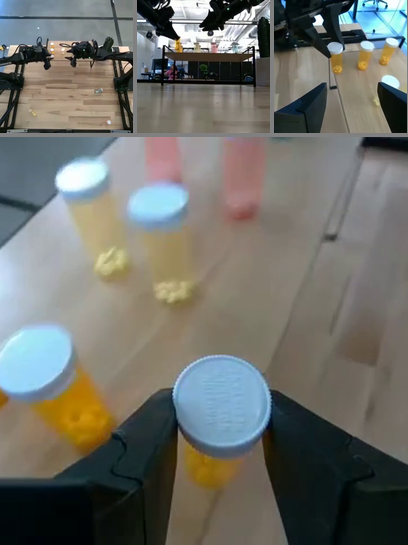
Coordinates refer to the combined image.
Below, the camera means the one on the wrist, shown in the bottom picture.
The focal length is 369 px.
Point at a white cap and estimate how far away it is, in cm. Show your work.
Location: (220, 403)
Opposite edges: (186, 367), (258, 440)
Size in pixels = √((258 - 186)² + (440 - 367)²) = 103 px
True size ≈ 2.6 cm
Distance = focal length · true size / size in pixels = 369 · 2.6 / 103 = 9.3 cm
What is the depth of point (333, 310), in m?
0.373
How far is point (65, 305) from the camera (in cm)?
21.0
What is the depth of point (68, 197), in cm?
17.4
